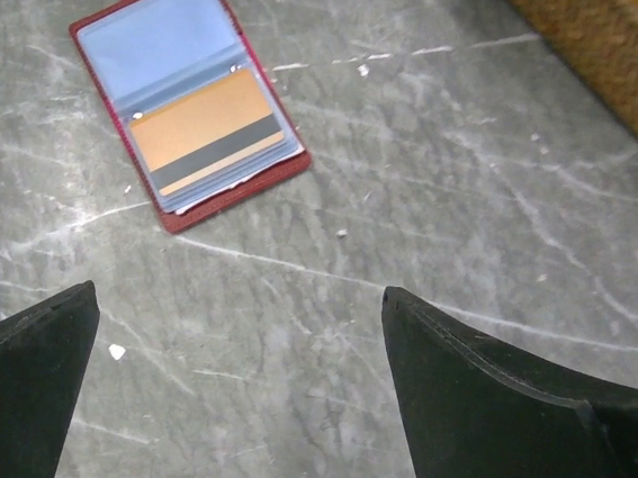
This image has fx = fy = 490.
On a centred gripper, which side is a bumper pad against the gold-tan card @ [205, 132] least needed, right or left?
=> Right.
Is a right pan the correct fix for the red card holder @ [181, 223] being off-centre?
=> No.
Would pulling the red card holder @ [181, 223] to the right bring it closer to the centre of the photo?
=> Yes.
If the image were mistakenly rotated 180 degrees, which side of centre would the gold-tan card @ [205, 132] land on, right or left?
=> Right.
